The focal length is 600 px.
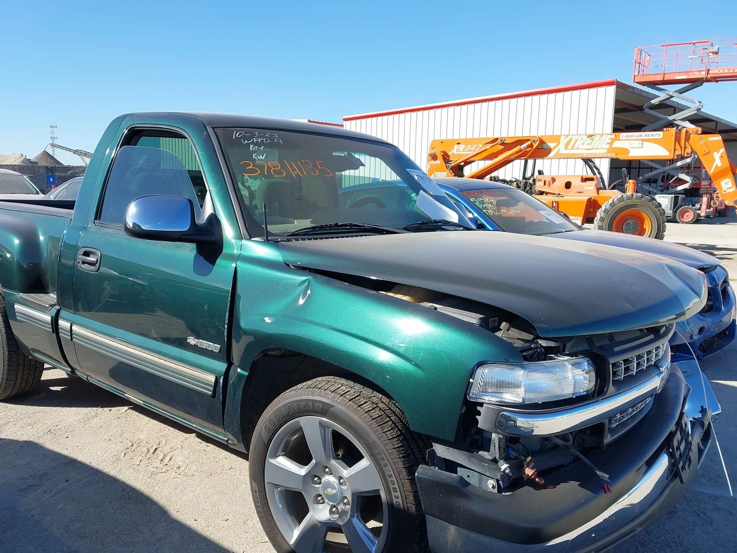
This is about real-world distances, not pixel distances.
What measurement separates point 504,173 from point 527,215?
71.2ft

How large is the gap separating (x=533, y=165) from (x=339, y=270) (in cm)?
1682

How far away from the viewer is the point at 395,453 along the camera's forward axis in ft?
6.70

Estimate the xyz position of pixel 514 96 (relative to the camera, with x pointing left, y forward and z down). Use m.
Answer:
(-6.27, 26.11, -7.74)

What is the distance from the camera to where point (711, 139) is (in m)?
13.8

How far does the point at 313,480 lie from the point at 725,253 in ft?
48.2

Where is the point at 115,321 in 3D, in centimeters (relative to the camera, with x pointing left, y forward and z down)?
(132, 310, 23)

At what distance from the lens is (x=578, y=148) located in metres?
14.7

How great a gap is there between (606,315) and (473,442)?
627 mm

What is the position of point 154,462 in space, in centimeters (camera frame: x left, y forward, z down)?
(122, 339, 106)

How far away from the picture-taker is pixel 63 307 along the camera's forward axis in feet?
11.3

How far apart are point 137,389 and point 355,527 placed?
1481 mm

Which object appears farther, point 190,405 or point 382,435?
point 190,405

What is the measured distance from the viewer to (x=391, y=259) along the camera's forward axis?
237 cm

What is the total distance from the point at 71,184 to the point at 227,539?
26.9 ft

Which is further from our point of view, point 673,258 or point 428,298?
point 673,258

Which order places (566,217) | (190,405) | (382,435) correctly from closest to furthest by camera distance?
(382,435) → (190,405) → (566,217)

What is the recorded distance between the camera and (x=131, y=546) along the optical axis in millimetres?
2619

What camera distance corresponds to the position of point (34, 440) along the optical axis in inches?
142

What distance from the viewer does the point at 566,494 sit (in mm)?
1968

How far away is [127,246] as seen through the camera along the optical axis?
3034mm

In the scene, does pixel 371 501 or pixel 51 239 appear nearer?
pixel 371 501

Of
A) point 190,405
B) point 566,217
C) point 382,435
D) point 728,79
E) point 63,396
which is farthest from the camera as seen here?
point 728,79
